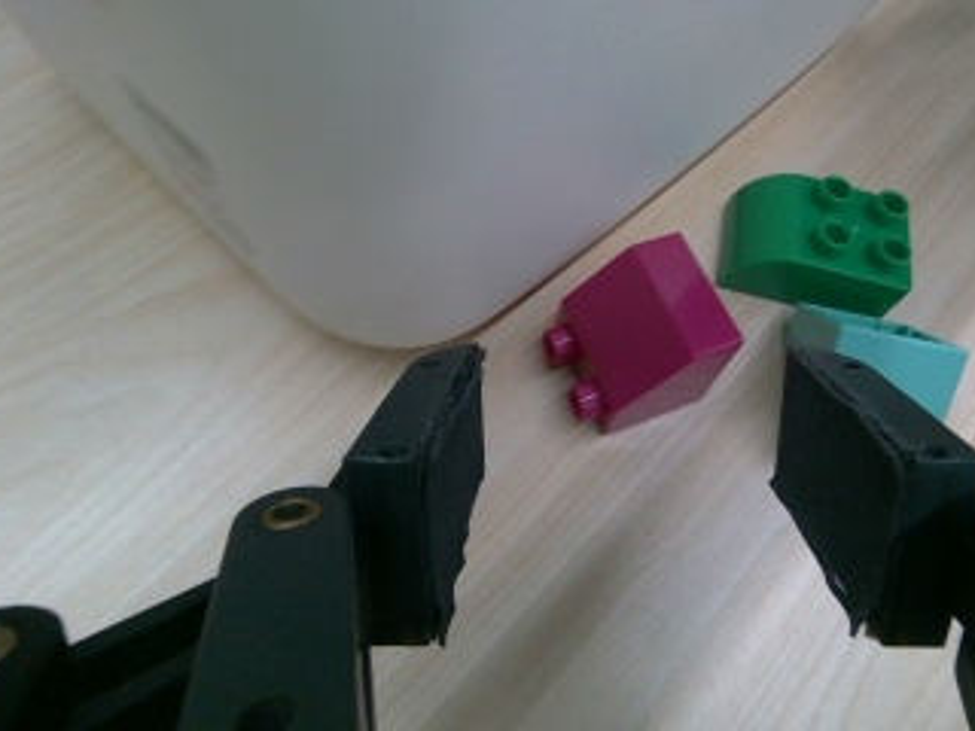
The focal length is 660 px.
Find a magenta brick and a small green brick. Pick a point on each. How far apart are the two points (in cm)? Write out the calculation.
Magenta brick: at (647, 339), depth ≈ 14.5 cm
Small green brick: at (815, 233), depth ≈ 17.2 cm
Difference across the image ≈ 5.5 cm
Depth difference = 17.2 - 14.5 = 2.7 cm
Total distance = √(difference across the image² + depth difference²) = √(5.5² + 2.7²) = 6.1 cm
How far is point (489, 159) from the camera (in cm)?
11.0
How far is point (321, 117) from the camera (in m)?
0.091
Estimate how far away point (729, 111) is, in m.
0.189
